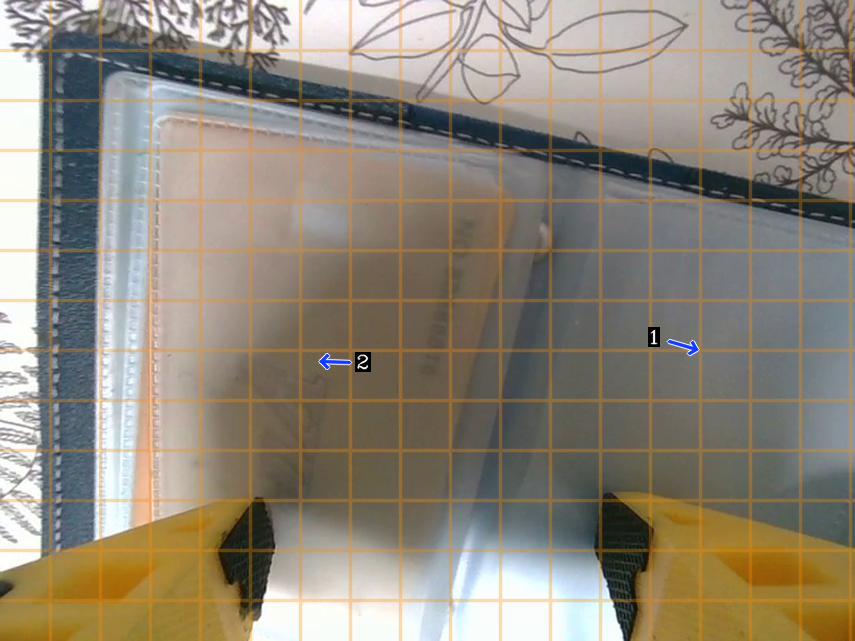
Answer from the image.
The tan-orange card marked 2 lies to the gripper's left.
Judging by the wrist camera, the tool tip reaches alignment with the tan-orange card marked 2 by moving up.
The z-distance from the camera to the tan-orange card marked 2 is 84 mm.
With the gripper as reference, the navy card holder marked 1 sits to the right.
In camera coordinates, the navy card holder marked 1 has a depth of 82 mm.
